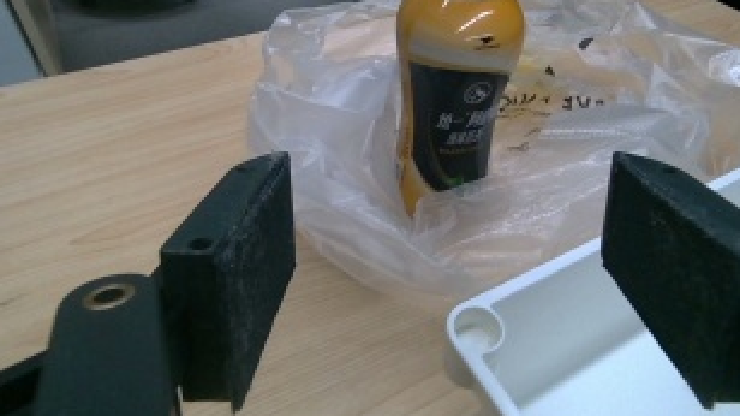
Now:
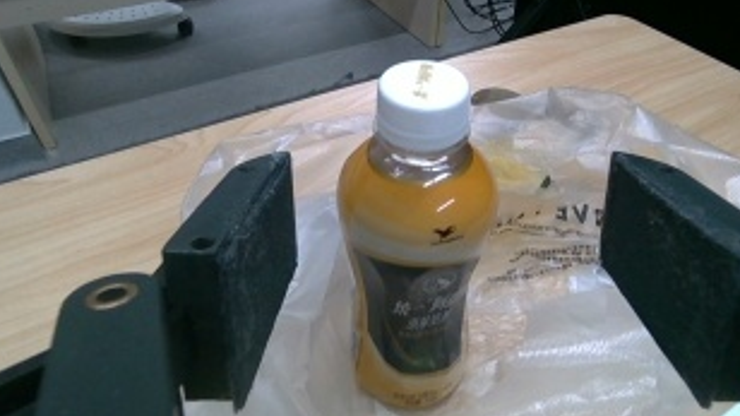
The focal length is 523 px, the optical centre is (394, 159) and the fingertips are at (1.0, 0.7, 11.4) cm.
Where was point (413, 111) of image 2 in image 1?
out of view
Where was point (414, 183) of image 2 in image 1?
out of view
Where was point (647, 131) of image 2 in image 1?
[645, 21]
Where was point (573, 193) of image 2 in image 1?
[577, 84]
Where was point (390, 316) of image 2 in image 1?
[434, 131]
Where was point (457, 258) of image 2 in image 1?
[494, 67]
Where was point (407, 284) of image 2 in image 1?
[451, 92]
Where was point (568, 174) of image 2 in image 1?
[571, 66]
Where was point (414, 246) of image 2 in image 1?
[461, 50]
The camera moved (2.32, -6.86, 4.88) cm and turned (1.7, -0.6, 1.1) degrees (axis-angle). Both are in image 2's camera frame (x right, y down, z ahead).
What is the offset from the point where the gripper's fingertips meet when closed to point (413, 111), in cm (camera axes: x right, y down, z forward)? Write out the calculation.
Same point in image 1: out of view, so can't triangulate
Estimated depth ≈ 15.6 cm
Right of the camera = (x - centre x) · depth / focal length = (413 - 394) · 15.6 / 523 = 0.6 cm
Down from the camera = (y - centre y) · depth / focal length = (111 - 159) · 15.6 / 523 = -1.4 cm
From the fingertips = (right, down, depth) - fingertips = (0.6, -1.4, 15.6) - (1.0, 0.7, 11.4) = (-0.4, -2.1, 4.2) cm
Between the fingers? no
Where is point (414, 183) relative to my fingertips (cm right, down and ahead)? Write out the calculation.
Same point in image 1: out of view, so can't triangulate
Estimated depth ≈ 17.0 cm
Right of the camera = (x - centre x) · depth / focal length = (414 - 394) · 17.0 / 523 = 0.7 cm
Down from the camera = (y - centre y) · depth / focal length = (183 - 159) · 17.0 / 523 = 0.8 cm
From the fingertips = (right, down, depth) - fingertips = (0.7, 0.8, 17.0) - (1.0, 0.7, 11.4) = (-0.3, 0.1, 5.6) cm
Between the fingers? no
